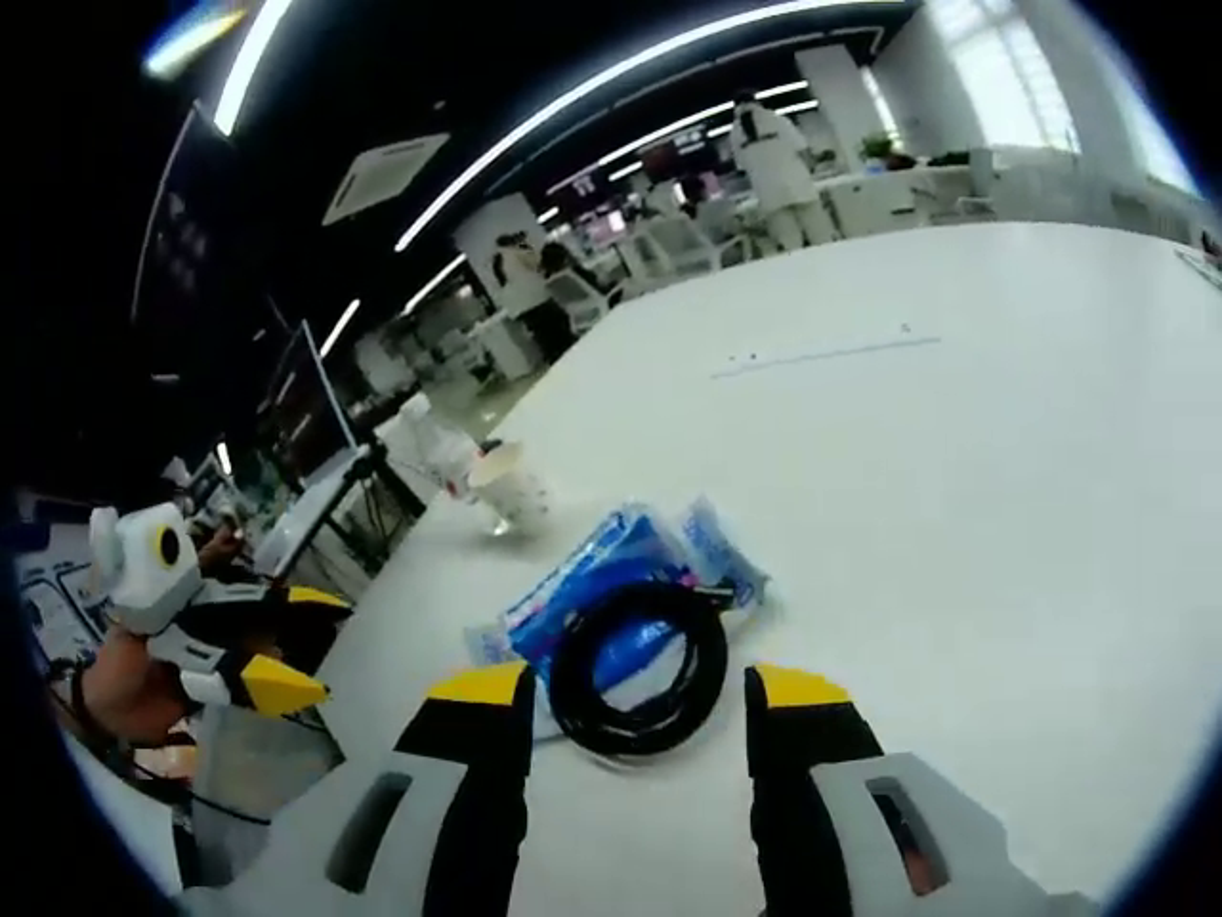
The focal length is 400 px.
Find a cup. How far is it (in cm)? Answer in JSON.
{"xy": [503, 482], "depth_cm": 35.5}
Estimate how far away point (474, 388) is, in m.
4.627
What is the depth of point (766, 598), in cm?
23.1
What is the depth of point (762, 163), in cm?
184.0
